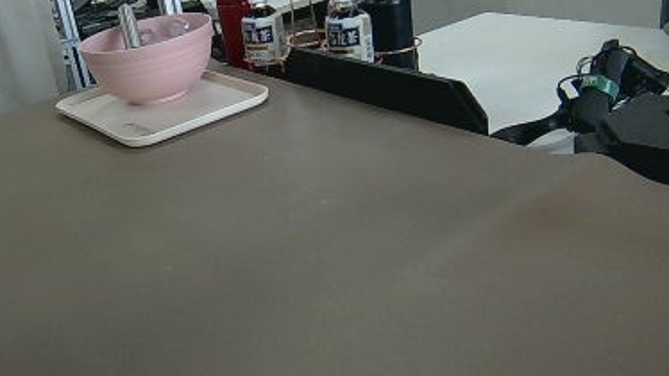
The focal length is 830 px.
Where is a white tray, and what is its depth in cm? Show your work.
Position in the image: (219, 95)
Endpoints: (80, 123), (268, 94)
Size in pixels = sqrt((268 - 80)**2 + (123 - 94)**2) = 190 px
Physical size ~ 26.4 cm
Depth = focal length * physical size / size in pixels = 830 * 26.4 / 190 = 115.3 cm
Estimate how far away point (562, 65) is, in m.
1.32
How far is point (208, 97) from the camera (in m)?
1.16
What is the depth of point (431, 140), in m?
0.88
